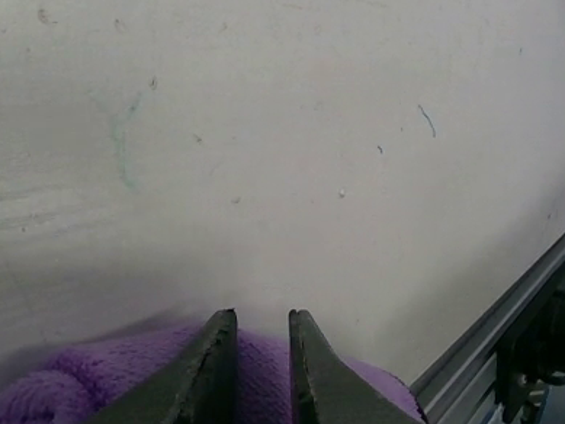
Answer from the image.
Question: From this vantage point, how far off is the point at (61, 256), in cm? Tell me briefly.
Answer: From the viewpoint of this photo, the point at (61, 256) is 12.7 cm away.

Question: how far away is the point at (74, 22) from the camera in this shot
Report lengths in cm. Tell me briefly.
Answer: In this image, the depth of the point at (74, 22) is roughly 12.3 cm.

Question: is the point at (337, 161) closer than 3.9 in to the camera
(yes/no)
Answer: No.

